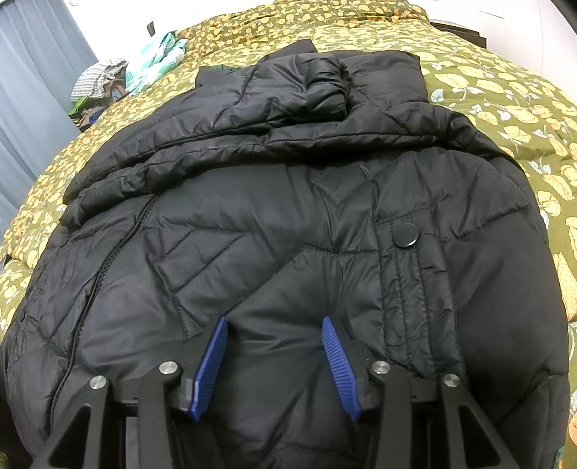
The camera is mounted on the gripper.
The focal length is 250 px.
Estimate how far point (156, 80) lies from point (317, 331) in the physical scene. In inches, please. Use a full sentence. From point (317, 331) to point (156, 80) it is 57.6 inches.
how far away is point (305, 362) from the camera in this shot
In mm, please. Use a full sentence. Seen from the camera, point (305, 362) lies at a depth of 102 millimeters.
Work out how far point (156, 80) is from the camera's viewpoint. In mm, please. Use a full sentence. The z-distance from the camera to point (156, 80) is 1021 millimeters.
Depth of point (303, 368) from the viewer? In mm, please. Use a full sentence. Measured from the camera, point (303, 368) is 99 millimeters away.
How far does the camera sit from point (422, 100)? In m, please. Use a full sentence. Seen from the camera, point (422, 100) lies at a depth of 0.174 meters.
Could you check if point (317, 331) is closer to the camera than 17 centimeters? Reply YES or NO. YES
